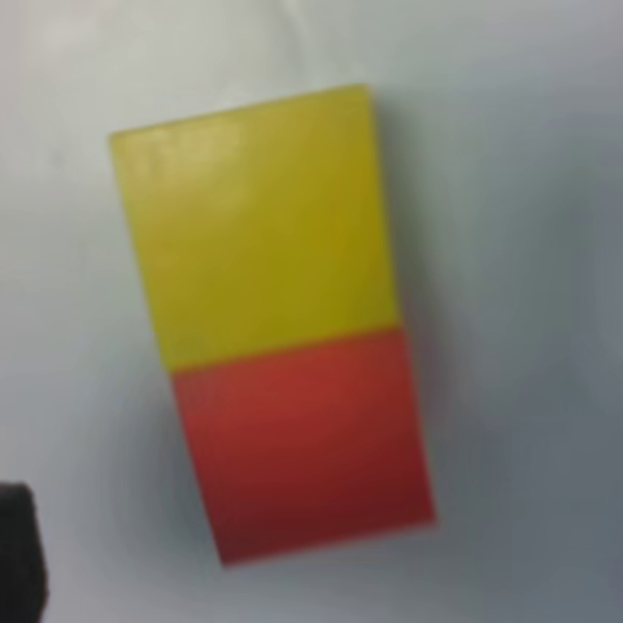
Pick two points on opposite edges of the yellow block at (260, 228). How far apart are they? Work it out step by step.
Physical size: about 4.0 cm
Edges: (138, 254), (382, 204)
Apparent size = sqrt((382 - 138)^2 + (254 - 204)^2) = 249 px
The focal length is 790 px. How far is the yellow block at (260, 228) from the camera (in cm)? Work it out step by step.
Distance = focal length * physical size / apparent size = 790 * 4.0 / 249 = 12.7 cm
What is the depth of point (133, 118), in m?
0.14
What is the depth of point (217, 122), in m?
0.12
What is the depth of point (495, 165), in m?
0.14
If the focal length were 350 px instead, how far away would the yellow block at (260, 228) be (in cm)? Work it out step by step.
Distance = focal length * physical size / apparent size = 350 * 4.0 / 249 = 5.6 cm
